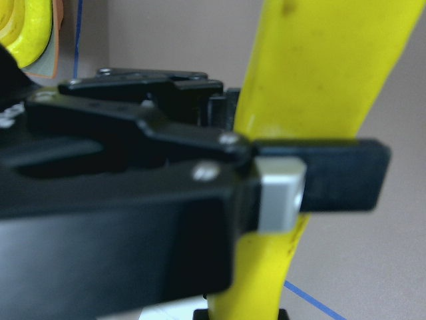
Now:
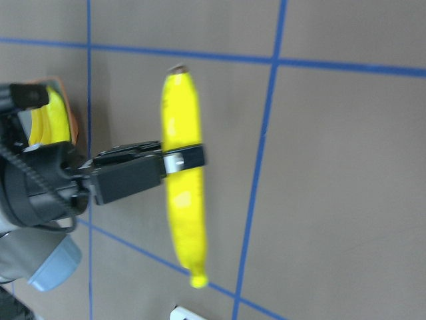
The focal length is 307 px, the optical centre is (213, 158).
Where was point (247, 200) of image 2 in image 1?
hidden
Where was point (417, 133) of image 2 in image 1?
out of view
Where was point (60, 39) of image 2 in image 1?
out of view
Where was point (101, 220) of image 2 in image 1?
hidden
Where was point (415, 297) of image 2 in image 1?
out of view
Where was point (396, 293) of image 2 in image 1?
out of view
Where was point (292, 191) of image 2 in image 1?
hidden
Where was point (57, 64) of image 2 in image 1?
out of view
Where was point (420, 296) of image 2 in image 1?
out of view
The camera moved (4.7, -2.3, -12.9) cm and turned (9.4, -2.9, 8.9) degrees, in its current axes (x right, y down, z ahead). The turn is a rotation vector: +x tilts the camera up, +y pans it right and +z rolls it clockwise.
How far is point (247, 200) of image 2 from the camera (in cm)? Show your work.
Same point in image 1: hidden, so can't triangulate
Depth by eye ≈ 49.5 cm
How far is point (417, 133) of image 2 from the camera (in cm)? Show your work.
Same point in image 1: out of view, so can't triangulate
Depth by eye ≈ 35.6 cm
